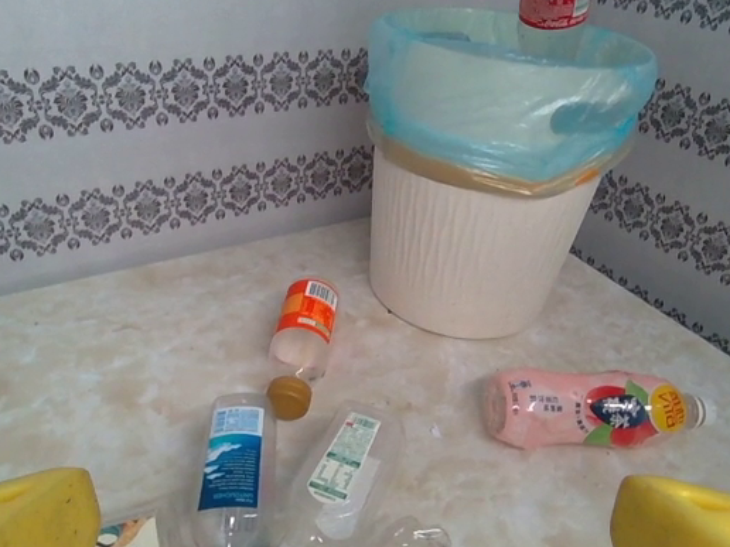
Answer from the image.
The estimated depth of the cream bin at (481, 256) from the camera is 55 centimetres.
The blue-labelled bottle at (235, 469) has a depth from the camera of 39 centimetres.
Pixel (53, 529) is at a depth of 8 centimetres.
The photo places pixel (706, 30) at a depth of 66 centimetres.
